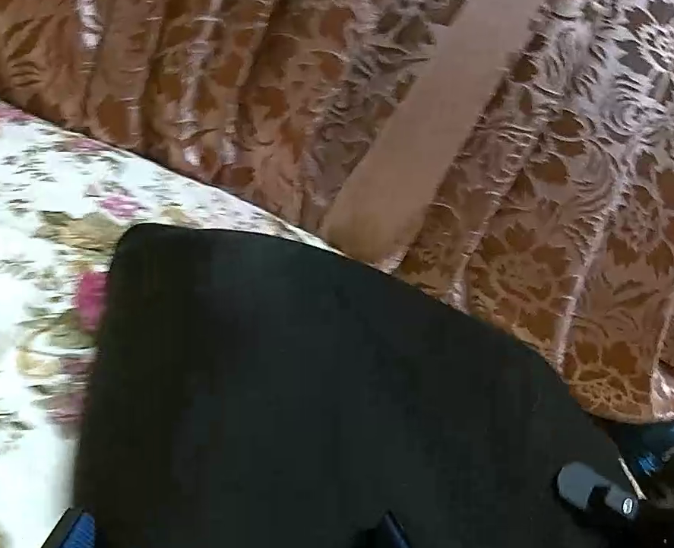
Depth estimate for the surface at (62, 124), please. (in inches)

19.1 in

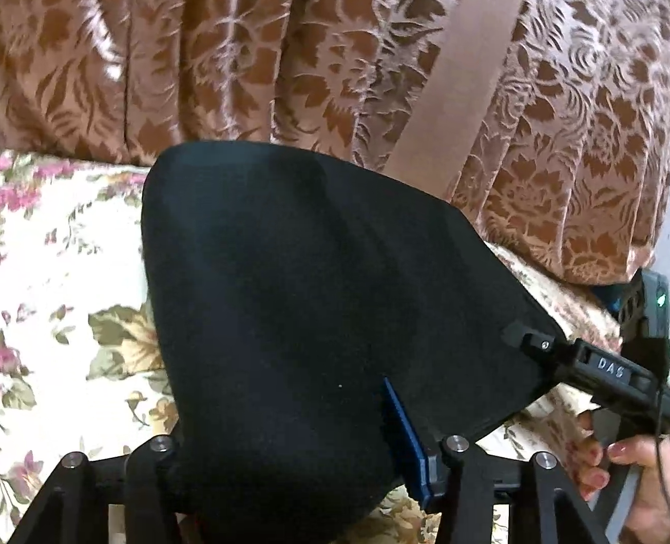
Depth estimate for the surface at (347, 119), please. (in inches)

12.9 in

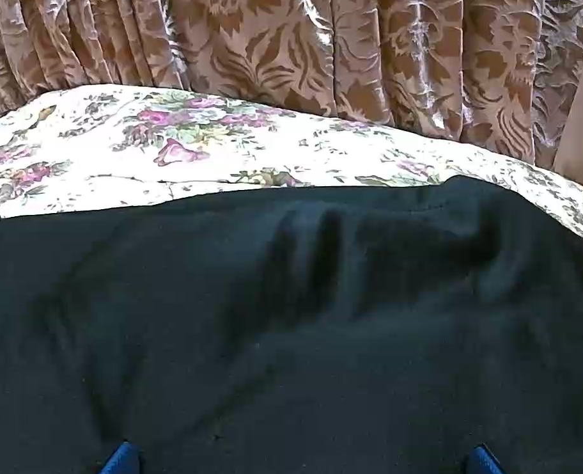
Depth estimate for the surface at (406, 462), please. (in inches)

3.8 in

